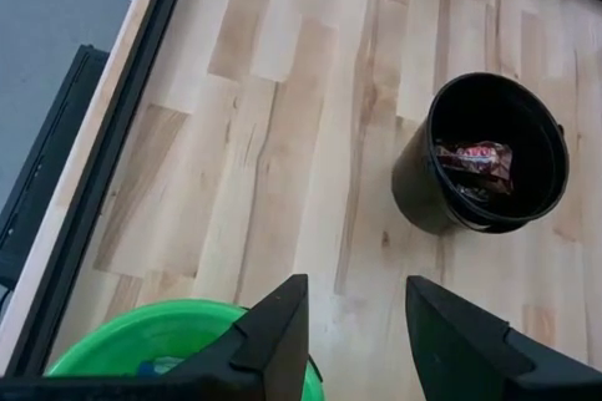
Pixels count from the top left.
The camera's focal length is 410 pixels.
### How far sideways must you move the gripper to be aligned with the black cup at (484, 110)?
155 mm to the right

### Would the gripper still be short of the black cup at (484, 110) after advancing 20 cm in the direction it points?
yep

